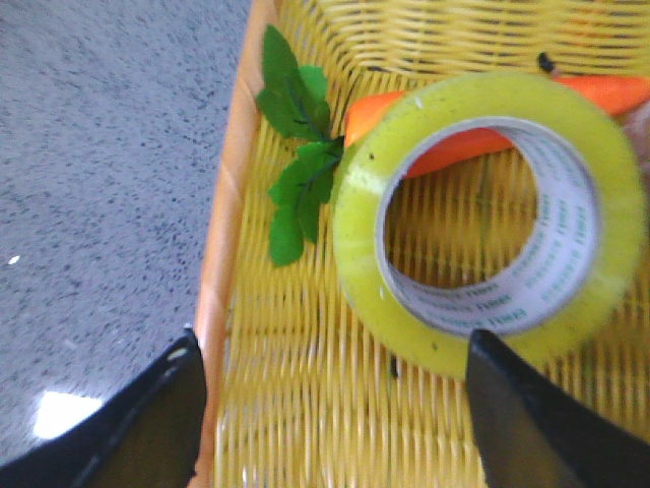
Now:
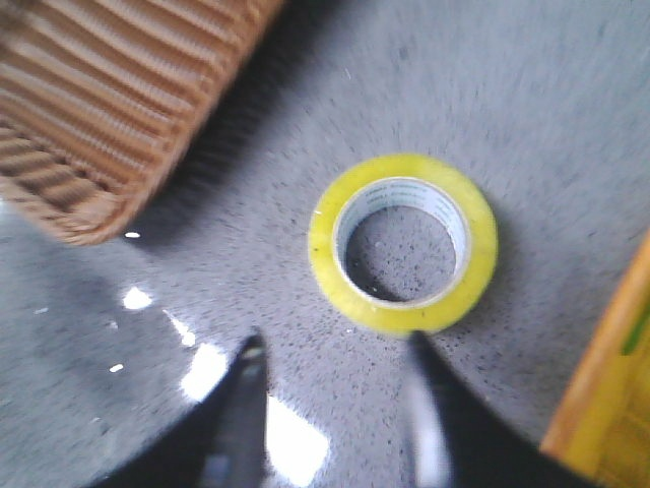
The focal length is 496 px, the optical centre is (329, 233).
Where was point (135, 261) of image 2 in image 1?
out of view
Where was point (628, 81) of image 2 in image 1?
out of view
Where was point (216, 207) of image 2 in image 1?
out of view
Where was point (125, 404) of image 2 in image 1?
out of view
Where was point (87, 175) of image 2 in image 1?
out of view
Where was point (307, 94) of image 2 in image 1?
out of view
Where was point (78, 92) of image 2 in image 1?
out of view
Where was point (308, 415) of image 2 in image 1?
out of view
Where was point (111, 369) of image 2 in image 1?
out of view
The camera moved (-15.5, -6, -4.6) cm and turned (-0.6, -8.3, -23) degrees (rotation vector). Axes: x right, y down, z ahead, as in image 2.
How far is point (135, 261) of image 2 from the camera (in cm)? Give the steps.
Match in image 1: out of view, so can't triangulate
Estimated depth ≈ 36.6 cm
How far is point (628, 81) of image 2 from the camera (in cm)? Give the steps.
Match in image 1: out of view, so can't triangulate
Estimated depth ≈ 35.0 cm
